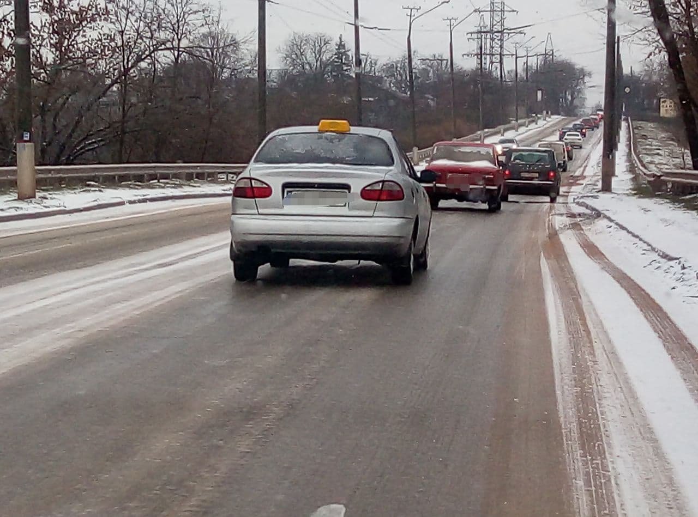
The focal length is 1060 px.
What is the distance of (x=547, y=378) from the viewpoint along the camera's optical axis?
22.1ft

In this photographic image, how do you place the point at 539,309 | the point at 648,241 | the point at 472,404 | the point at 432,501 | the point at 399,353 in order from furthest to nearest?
the point at 648,241, the point at 539,309, the point at 399,353, the point at 472,404, the point at 432,501

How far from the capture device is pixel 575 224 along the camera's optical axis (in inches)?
816

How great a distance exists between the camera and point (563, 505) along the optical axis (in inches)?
175

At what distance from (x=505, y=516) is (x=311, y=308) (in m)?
5.08

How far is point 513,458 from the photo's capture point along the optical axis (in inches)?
200

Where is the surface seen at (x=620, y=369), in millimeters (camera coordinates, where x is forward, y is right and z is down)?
(6988, 1800, 737)

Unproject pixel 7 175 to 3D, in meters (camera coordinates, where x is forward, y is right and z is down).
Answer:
(26.06, -8.42, -2.05)

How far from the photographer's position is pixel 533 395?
20.6ft

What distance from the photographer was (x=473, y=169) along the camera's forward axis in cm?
2352

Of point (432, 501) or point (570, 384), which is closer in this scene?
point (432, 501)

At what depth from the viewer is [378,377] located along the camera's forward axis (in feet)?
22.0

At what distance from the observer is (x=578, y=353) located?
7.51 metres

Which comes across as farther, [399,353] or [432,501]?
[399,353]

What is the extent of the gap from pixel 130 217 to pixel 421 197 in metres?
10.4

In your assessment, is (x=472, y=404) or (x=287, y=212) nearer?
(x=472, y=404)

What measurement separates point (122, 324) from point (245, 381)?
2088mm

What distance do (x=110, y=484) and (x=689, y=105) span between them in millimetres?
27631

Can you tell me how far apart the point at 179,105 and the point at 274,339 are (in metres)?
45.3

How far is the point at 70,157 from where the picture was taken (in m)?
46.6

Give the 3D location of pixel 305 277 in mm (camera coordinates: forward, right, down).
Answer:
(11305, -470, 199)

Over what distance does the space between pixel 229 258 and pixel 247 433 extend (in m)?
7.06

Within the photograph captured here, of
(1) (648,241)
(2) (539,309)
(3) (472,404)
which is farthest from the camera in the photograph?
(1) (648,241)
